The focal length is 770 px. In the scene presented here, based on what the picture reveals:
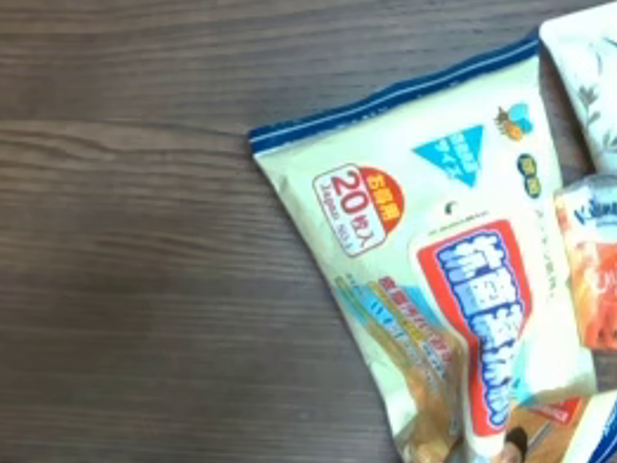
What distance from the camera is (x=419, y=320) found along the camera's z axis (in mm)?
332

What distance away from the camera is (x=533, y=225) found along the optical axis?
1.113 ft

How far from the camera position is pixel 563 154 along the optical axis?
0.368 metres

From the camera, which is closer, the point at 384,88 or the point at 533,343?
the point at 533,343

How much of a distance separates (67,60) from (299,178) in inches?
4.91

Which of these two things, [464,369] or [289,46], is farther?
[289,46]

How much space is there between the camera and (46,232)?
1.177ft

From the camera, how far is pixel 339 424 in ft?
1.200

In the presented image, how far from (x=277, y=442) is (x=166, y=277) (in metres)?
0.095

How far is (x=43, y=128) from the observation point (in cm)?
35.8

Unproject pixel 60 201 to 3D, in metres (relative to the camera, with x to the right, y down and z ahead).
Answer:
(-0.117, -0.014, 0.359)

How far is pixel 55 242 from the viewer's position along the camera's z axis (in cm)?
35.9

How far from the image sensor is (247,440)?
1.194 ft

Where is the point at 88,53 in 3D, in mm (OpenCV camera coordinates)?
(-103, -83, 359)

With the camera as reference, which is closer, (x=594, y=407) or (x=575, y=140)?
(x=594, y=407)

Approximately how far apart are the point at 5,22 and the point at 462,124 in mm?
214

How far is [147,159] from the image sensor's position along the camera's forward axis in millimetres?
360

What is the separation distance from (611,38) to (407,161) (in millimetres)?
113

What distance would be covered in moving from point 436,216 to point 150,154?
13.6 cm

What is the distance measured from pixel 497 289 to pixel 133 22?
20.5cm

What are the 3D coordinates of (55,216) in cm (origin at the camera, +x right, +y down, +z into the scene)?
(-11.9, -0.7, 35.9)
